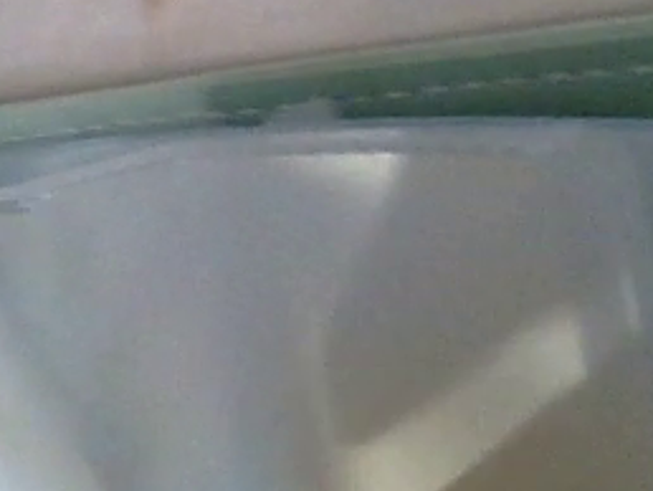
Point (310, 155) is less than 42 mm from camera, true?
Nope.
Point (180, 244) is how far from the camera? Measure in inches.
Point (180, 244) has a depth from the camera of 3.5 in.
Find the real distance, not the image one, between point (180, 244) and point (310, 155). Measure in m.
distance from point (180, 244) to point (310, 155) is roughly 0.015 m
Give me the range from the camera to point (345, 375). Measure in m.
In camera coordinates, point (345, 375) has a depth of 0.089 m.
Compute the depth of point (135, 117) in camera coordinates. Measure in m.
The range from the camera to point (135, 117) is 0.088 m.
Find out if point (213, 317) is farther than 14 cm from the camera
Nope.
